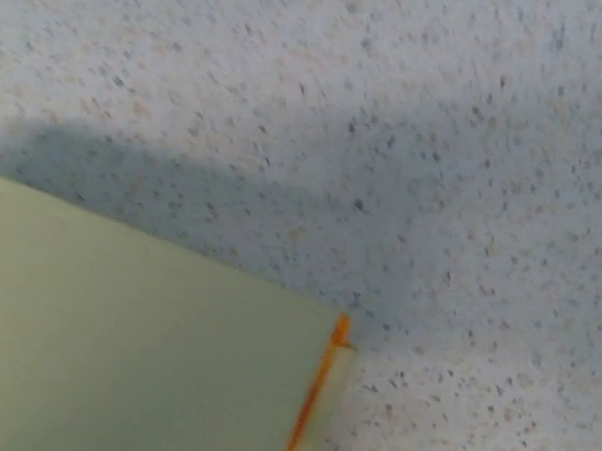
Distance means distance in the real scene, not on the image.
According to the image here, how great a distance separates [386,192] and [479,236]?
3.8 cm

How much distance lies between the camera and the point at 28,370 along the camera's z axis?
142 mm

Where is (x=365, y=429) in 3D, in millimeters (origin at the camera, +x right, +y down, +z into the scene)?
(23, 72, 202)

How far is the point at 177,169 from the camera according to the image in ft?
0.756

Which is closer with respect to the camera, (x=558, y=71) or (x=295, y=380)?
(x=295, y=380)

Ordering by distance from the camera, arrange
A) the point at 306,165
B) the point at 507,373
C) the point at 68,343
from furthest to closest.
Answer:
the point at 306,165
the point at 507,373
the point at 68,343

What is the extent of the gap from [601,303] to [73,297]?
0.179 meters

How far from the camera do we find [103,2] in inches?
9.93

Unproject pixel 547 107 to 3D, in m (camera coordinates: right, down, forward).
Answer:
(0.094, -0.045, 0.233)

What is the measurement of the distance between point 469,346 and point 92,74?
185 millimetres

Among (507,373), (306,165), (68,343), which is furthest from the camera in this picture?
(306,165)

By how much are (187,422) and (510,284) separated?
131 millimetres

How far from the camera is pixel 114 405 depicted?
0.459 feet

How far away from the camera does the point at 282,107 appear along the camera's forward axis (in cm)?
23.6

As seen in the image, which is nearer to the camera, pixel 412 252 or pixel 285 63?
pixel 412 252

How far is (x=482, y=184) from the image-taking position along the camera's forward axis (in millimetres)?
225

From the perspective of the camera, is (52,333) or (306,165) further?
(306,165)

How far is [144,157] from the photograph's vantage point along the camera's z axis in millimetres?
232

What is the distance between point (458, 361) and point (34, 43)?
0.711ft

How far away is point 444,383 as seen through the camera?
20.6 cm

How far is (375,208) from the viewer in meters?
0.224

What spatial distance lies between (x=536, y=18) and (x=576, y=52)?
0.021 meters

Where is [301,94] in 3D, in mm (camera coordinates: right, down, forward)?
(0, -52, 238)
